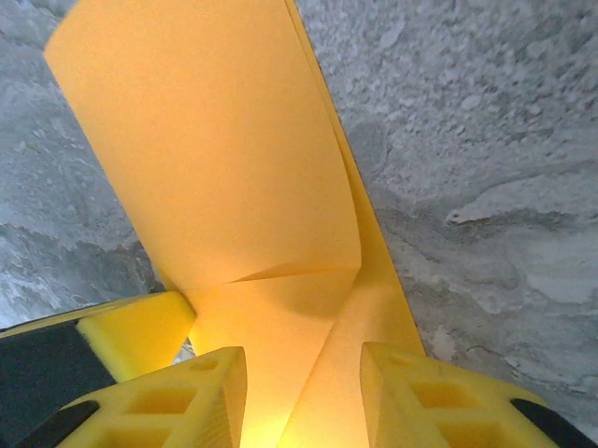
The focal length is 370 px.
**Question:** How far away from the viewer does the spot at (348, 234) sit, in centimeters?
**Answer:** roughly 9.4 cm

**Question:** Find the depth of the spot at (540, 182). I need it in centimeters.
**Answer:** roughly 6.7 cm

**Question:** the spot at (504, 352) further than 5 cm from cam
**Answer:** yes

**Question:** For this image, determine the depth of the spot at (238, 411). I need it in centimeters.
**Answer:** roughly 8.4 cm

